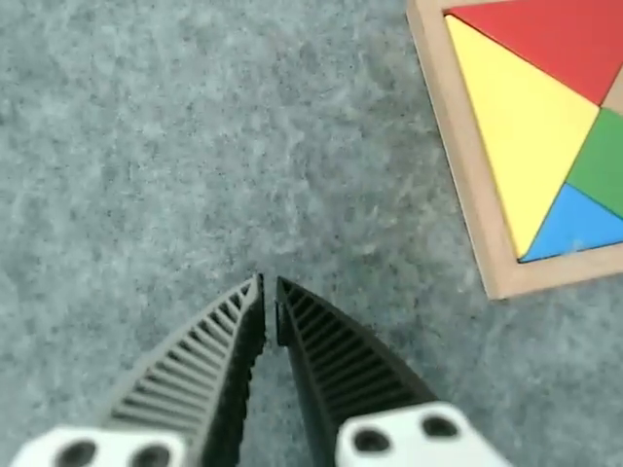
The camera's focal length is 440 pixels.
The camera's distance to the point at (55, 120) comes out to 6.1in.
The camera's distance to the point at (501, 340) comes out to 6.0in.
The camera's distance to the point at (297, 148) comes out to 6.3in.
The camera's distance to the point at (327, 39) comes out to 6.7in.
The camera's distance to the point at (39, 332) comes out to 5.5in.
